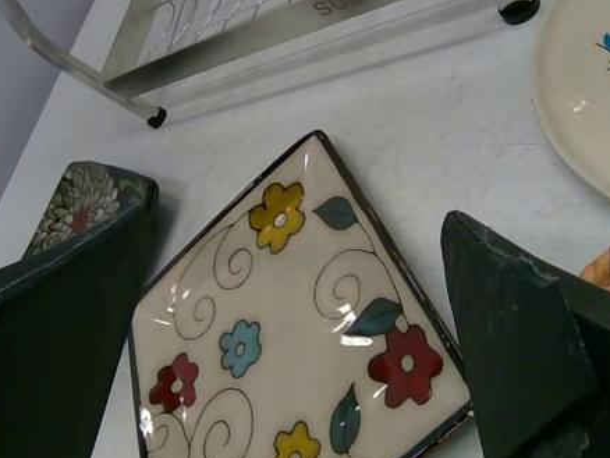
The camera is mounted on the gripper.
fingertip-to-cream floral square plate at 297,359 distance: 187 mm
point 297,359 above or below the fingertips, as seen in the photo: below
